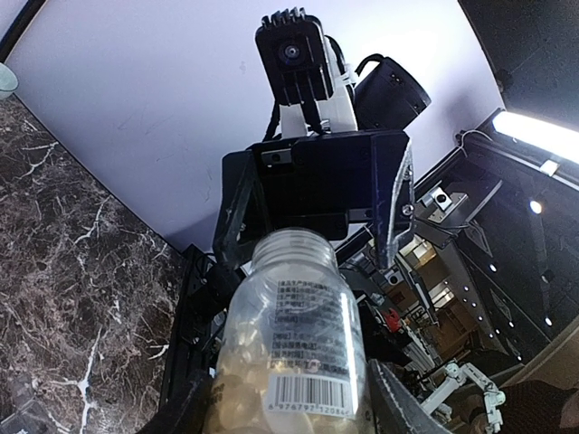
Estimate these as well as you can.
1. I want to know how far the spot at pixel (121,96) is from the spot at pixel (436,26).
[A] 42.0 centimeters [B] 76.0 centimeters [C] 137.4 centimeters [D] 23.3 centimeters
B
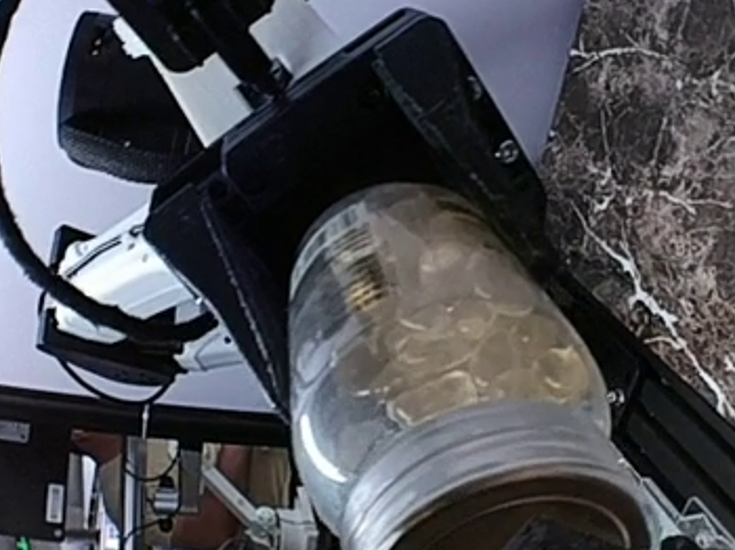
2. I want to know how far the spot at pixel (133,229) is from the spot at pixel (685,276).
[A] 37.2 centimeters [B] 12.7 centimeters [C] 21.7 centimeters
A
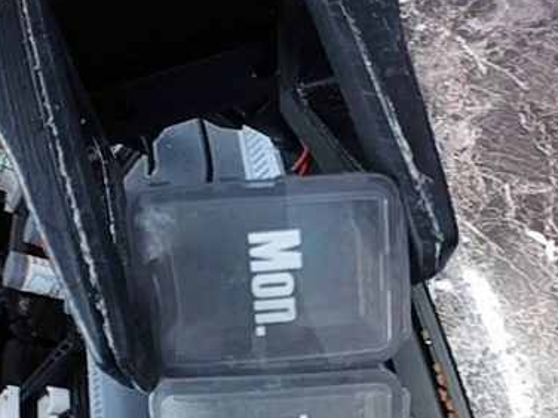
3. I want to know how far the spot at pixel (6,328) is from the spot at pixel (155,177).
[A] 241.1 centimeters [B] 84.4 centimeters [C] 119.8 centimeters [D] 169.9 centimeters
A
